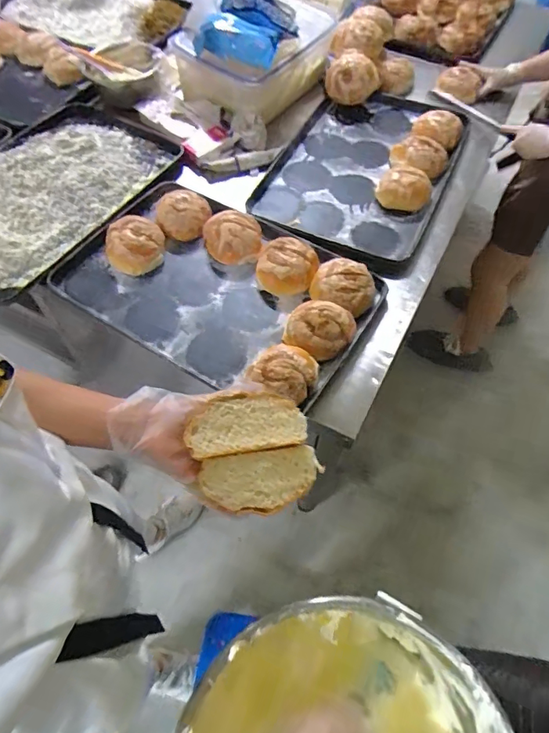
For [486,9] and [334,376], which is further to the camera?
[486,9]

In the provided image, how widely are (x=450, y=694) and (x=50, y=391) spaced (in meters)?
0.583

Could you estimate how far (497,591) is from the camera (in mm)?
1288

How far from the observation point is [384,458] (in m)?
1.490

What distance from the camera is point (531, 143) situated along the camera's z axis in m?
1.071

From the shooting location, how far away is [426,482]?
1440 millimetres

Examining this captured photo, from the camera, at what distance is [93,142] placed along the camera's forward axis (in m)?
1.082

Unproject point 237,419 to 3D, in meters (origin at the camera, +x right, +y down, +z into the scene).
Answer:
(-0.039, 0.055, 0.483)

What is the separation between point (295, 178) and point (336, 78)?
0.960ft

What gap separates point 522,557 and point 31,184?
5.174 ft

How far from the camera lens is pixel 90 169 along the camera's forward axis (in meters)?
1.042

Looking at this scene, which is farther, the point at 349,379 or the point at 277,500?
the point at 349,379

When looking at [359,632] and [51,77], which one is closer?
[359,632]

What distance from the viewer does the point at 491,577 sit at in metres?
1.300

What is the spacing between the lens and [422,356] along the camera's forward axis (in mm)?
1672

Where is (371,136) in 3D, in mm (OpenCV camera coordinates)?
(249, -590, 1175)

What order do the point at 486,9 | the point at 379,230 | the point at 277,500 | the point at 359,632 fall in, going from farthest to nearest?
1. the point at 486,9
2. the point at 379,230
3. the point at 359,632
4. the point at 277,500

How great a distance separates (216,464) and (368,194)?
810mm

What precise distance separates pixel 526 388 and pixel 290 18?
1.298m

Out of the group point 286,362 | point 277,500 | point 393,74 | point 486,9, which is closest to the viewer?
point 277,500

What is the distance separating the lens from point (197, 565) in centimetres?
134.8

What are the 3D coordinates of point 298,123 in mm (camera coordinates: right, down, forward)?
(65, -668, 1259)

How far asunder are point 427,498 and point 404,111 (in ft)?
3.607
